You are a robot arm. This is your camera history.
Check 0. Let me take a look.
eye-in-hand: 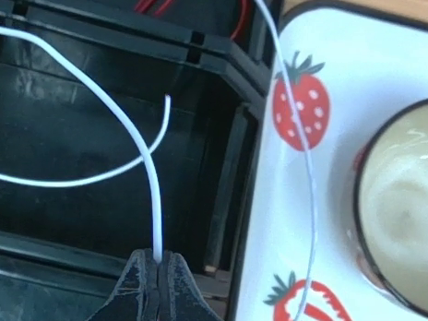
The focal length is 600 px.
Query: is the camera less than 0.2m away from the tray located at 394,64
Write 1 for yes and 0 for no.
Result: 0
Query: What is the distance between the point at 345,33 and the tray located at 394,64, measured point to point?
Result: Just about 0.041m.
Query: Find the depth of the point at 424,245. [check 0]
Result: Its depth is about 0.396m.
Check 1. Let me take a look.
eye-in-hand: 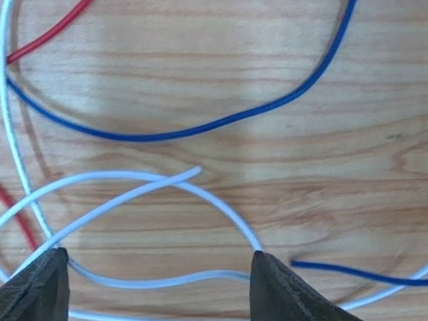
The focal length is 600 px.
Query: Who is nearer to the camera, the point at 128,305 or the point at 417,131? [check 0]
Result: The nearer one is the point at 128,305.
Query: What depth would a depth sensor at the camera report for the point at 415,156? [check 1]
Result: That's 0.164m.
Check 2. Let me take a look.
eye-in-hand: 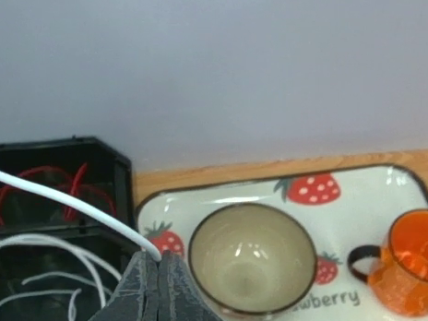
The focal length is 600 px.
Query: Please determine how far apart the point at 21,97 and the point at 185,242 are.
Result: About 0.242m.
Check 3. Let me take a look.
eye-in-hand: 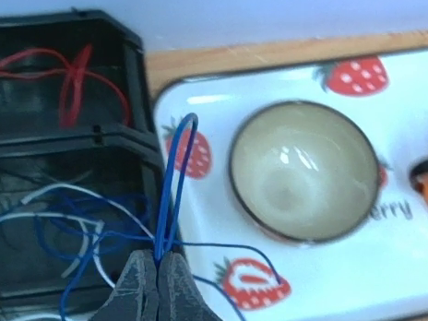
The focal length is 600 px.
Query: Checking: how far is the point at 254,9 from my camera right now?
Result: Depth: 0.583m.
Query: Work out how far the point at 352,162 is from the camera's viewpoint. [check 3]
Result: Close to 0.539m.
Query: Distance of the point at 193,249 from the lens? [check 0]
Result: Estimated at 0.347m.
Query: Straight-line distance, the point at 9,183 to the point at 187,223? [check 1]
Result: Somewhere around 0.050m.
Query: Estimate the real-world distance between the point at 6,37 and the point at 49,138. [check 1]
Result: My estimate is 0.028m.
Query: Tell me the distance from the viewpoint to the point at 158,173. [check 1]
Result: That's 0.161m.
